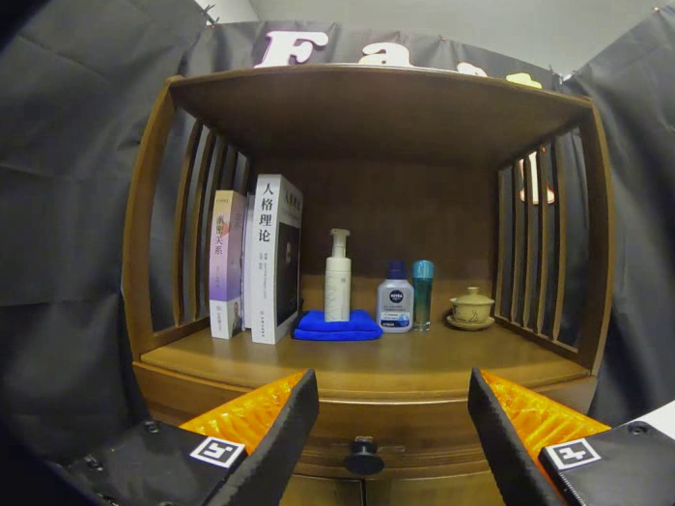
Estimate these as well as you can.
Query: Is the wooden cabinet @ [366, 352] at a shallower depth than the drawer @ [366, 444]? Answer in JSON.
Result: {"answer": false}
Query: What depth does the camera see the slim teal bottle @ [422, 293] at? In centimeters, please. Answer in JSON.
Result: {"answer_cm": 52.8}
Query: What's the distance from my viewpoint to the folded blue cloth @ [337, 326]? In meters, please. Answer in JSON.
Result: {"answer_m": 0.472}
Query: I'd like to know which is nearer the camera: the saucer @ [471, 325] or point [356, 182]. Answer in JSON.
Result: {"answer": "saucer @ [471, 325]"}
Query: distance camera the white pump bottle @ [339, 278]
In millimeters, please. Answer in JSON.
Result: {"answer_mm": 535}
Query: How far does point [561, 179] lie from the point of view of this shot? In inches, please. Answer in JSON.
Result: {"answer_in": 14.1}
